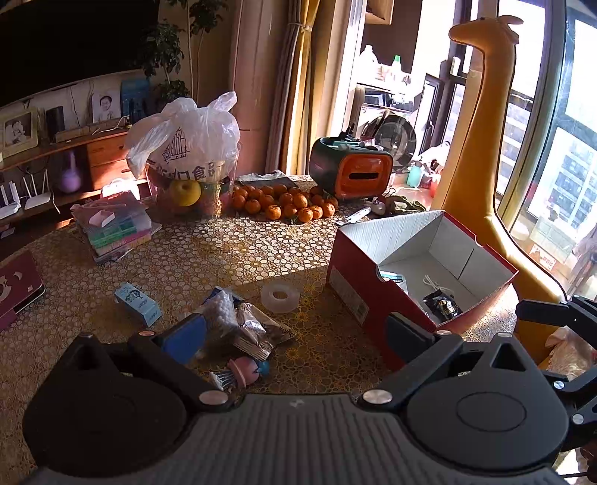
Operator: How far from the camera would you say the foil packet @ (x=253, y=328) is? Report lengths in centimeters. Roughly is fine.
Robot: 32 centimeters
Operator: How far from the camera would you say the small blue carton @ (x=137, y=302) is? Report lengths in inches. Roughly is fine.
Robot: 13 inches
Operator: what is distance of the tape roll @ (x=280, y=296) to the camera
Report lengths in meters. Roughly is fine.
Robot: 0.42 meters
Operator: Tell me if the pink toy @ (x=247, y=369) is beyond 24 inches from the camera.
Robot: nope
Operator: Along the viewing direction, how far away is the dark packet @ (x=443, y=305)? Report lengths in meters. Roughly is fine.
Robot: 0.41 meters
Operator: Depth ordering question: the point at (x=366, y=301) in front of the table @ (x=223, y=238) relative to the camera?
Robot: yep
